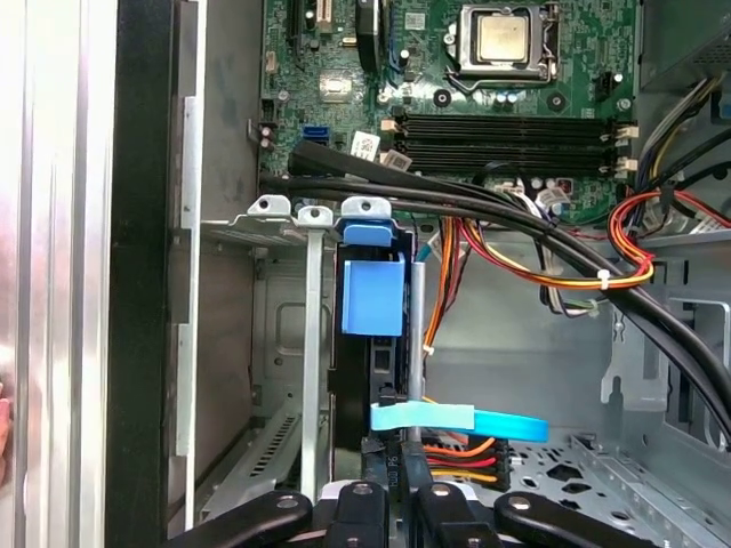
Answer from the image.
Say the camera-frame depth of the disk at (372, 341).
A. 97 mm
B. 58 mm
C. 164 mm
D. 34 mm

C

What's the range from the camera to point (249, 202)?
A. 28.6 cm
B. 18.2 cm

A

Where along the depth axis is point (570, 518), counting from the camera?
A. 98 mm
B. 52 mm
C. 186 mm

A

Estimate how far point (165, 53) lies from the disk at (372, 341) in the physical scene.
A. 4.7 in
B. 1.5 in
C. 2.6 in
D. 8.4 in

A

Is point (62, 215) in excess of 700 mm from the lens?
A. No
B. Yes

A

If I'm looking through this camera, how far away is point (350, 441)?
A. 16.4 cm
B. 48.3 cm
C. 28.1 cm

A

